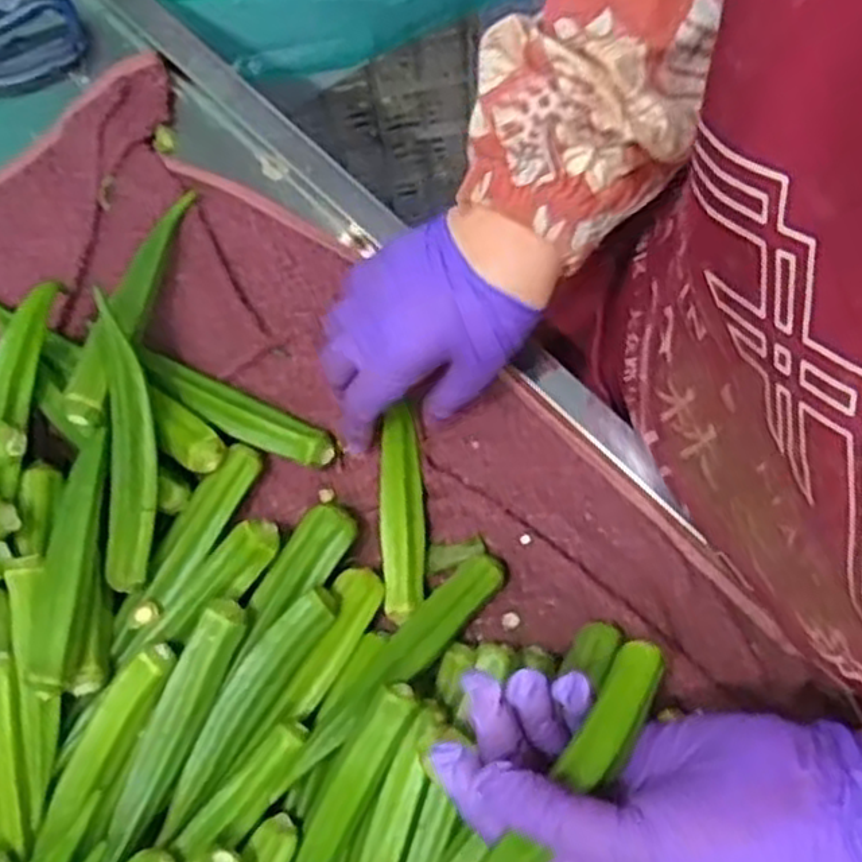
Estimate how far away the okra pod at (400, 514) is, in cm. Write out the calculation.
Endpoints: (396, 407), (407, 618)
Real span ~ 10.2 cm
Apparent span = sqrt((407 - 396)**2 + (618 - 407)**2) = 211 px
Focal length ~ 950 px
Depth = focal length * real span / apparent span = 950 * 10.2 / 211 = 45.9 cm
